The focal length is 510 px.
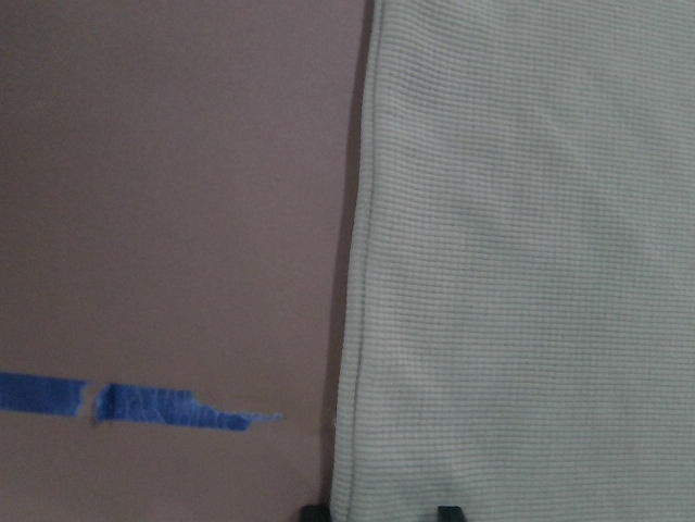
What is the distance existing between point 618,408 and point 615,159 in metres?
0.086

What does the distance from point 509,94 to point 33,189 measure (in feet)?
0.490

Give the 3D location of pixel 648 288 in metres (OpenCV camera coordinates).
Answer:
(0.106, 0.009, 0.177)

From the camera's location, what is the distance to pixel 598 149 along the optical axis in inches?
6.91

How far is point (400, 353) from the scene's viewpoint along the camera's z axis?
0.157 m

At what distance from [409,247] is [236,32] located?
84mm

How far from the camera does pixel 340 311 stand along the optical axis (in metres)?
0.155

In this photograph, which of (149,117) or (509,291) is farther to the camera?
(509,291)

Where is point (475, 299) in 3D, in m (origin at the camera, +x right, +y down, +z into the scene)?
(0.041, 0.012, 0.164)

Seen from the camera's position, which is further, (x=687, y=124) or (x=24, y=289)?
(x=687, y=124)

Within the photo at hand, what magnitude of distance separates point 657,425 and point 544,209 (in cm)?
8.6

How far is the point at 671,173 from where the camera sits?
0.591 ft

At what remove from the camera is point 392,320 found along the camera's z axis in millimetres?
158

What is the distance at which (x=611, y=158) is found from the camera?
17.6cm

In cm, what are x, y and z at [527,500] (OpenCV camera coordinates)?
(5.9, 7.7, 16.5)

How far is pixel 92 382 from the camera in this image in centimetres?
14.1

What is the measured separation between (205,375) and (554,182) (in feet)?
0.423

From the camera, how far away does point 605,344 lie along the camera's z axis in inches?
6.82

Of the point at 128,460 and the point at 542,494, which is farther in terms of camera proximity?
the point at 542,494

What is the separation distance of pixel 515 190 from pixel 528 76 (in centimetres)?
3.9

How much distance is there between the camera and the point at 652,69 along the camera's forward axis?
0.180 metres
